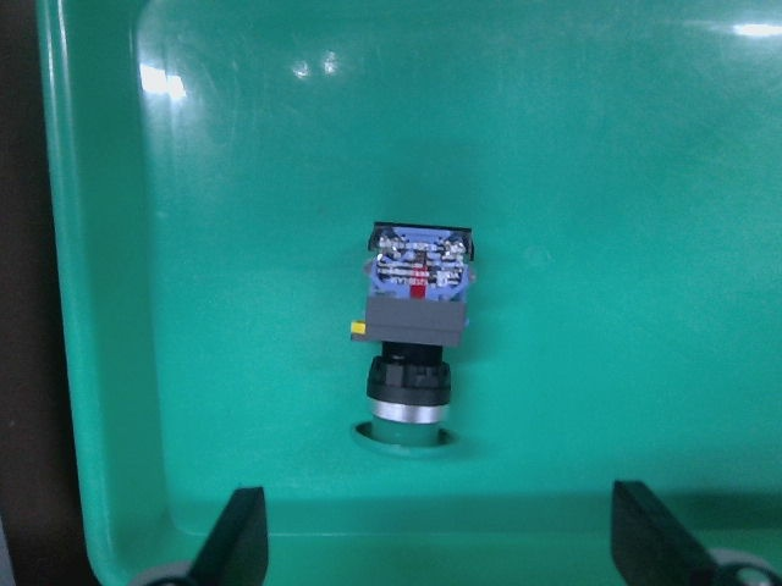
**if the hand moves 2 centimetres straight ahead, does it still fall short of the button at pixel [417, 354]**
yes

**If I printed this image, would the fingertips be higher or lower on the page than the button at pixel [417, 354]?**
lower

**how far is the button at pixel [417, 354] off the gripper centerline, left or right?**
left 0.4 centimetres

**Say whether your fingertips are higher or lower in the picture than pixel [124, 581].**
higher

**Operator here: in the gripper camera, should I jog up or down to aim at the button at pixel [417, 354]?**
up

